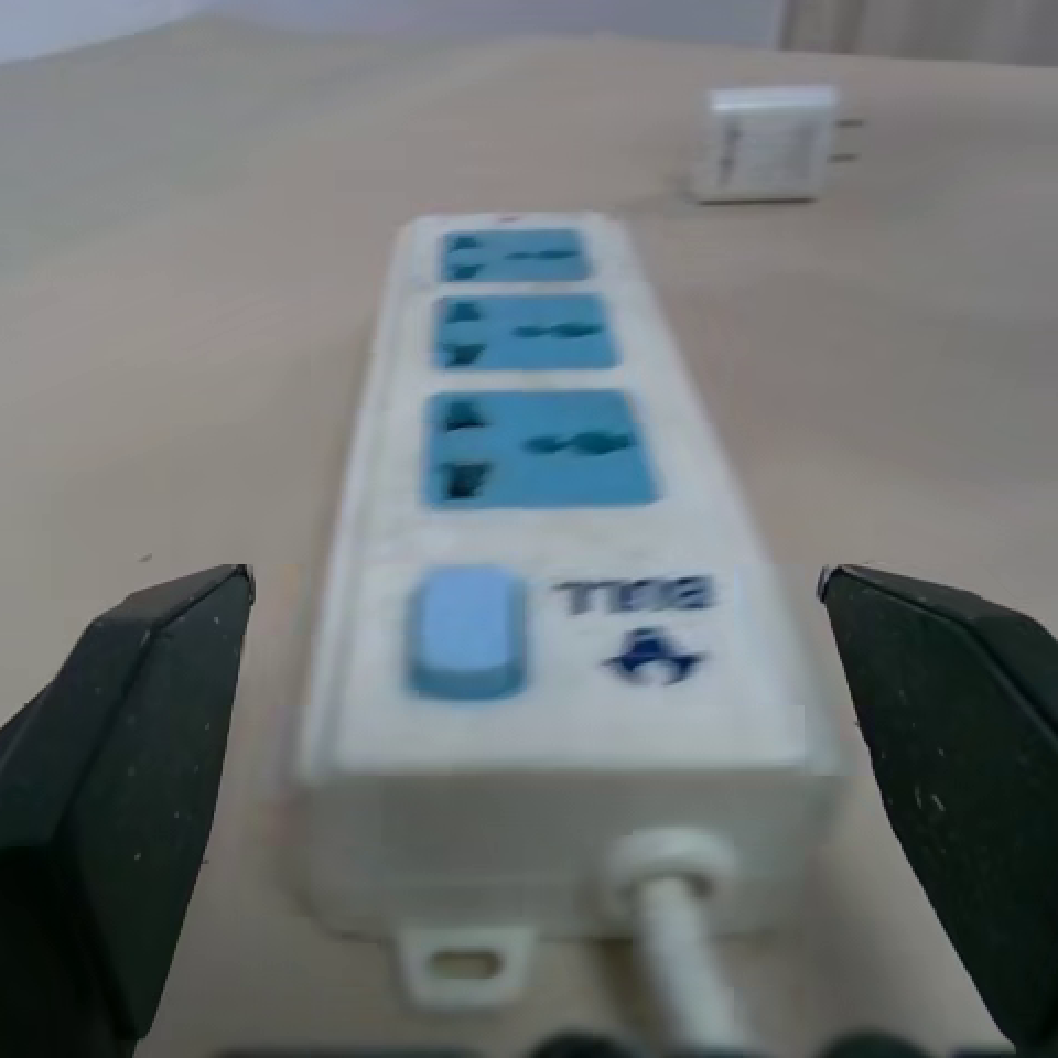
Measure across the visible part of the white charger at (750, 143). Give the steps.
Physical span ≈ 4.6 cm
Opposite edges: (702, 143), (834, 143)
Span in pixels = 834 - 702 = 132 px
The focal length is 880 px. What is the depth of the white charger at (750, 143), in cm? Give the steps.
Distance = focal length × physical span / span in pixels = 880 × 4.6 / 132 = 30.7 cm
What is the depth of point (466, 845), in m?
0.091
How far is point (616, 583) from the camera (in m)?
0.104
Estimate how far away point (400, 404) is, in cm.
14.1
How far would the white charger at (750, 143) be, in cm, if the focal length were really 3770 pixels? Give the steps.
Distance = focal length × physical span / span in pixels = 3770 × 4.6 / 132 = 131.4 cm
